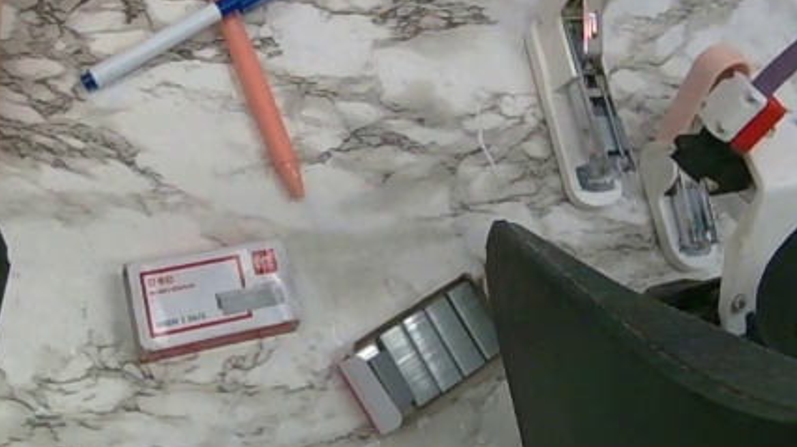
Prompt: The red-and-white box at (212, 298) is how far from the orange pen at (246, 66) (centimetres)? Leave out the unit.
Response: 11.1

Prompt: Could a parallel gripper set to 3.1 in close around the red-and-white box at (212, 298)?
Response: Yes.

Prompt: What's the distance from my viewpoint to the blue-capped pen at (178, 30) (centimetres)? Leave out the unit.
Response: 37.7

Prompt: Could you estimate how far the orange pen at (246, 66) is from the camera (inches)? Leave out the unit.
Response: 15.0

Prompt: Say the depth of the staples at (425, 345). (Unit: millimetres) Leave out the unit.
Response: 357

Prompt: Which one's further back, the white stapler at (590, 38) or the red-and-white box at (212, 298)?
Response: white stapler

